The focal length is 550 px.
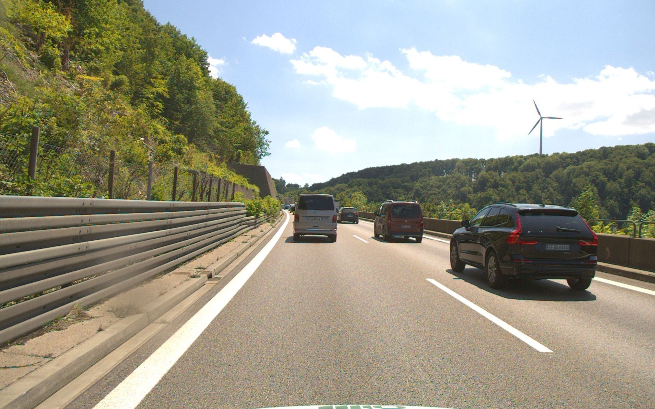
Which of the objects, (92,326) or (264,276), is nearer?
(92,326)

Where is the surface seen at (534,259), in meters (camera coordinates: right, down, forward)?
(3.52, 0.97, 9.62)

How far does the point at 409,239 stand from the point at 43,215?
73.6ft

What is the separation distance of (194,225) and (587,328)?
888 centimetres

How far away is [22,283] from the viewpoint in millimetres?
5414

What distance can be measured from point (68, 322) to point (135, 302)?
4.65 feet

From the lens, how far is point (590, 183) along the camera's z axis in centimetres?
2690

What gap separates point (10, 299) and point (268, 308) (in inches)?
149

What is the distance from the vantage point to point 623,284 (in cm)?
1145

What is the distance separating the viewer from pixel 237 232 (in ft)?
72.9

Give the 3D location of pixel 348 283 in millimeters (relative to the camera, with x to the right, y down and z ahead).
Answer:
(317, 1559, 10910)

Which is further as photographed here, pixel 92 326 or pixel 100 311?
pixel 100 311

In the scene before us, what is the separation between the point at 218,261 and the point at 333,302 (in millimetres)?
5458

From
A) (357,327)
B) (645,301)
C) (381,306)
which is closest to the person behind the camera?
(357,327)

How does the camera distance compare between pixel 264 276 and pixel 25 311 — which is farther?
pixel 264 276

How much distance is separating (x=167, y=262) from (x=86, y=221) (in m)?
4.41

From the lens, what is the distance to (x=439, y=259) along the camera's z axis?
16615 mm

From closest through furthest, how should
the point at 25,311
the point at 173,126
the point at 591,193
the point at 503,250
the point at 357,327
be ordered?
the point at 25,311
the point at 357,327
the point at 503,250
the point at 591,193
the point at 173,126

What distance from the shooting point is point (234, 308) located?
811 cm

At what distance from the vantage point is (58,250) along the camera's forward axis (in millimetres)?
5940

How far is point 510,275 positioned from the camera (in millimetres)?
10045

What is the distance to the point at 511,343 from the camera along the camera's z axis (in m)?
6.30

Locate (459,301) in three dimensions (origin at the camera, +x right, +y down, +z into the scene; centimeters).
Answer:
(209, 158, 908)
